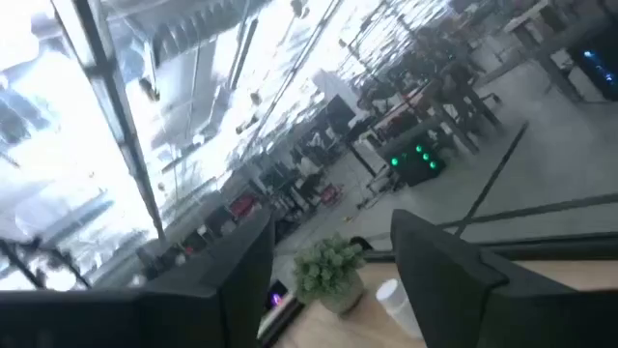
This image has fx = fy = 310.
**I'd like the distance from the camera to point (x=319, y=191). A rough figure will do. Say it as you would aloud.**
Three hundred eighty-one centimetres

**In this picture, how far from the camera is point (x=40, y=141)? A rough figure will do. Say it as you would aloud.**
One hundred seventy-five centimetres

**Estimate how far point (x=184, y=214) lies from point (x=459, y=34) in the physical scene. A rough figure will do. Say it as you would aloud.**
Three hundred fifteen centimetres

